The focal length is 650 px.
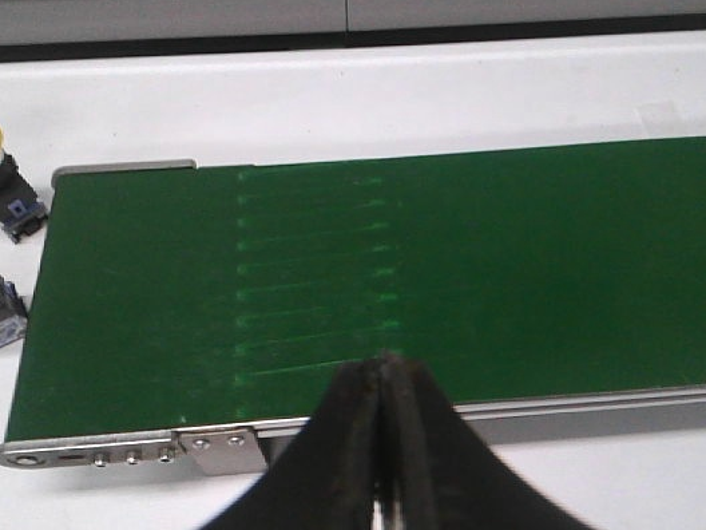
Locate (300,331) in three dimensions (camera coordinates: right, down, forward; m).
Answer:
(-0.026, 0.032, 0.323)

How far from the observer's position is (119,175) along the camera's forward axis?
1.219ft

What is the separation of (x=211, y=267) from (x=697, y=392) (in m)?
0.24

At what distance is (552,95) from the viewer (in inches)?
19.31

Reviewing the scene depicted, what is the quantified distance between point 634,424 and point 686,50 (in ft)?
1.04

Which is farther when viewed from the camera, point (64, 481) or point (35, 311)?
point (64, 481)

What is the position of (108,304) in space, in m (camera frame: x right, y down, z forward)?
(-0.121, 0.020, 0.332)

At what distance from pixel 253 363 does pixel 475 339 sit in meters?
0.11

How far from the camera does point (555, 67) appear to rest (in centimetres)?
50.6

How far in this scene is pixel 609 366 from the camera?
1.013 feet

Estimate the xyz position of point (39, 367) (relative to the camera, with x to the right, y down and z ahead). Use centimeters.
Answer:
(-14.6, 4.8, 31.5)

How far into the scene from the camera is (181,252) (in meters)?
0.35

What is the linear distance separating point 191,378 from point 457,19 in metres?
0.35

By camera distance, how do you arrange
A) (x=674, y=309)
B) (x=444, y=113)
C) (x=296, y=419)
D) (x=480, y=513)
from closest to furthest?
(x=480, y=513)
(x=296, y=419)
(x=674, y=309)
(x=444, y=113)

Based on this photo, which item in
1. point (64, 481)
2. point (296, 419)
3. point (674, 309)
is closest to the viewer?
point (296, 419)

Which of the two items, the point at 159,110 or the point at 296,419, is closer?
the point at 296,419

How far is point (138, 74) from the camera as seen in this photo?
50.4 cm

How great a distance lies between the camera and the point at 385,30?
1.702 feet

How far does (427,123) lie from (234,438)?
275mm

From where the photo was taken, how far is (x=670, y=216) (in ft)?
1.15

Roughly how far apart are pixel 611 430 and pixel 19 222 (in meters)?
0.37

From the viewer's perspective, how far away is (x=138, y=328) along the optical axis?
325mm

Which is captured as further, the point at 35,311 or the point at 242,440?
the point at 35,311
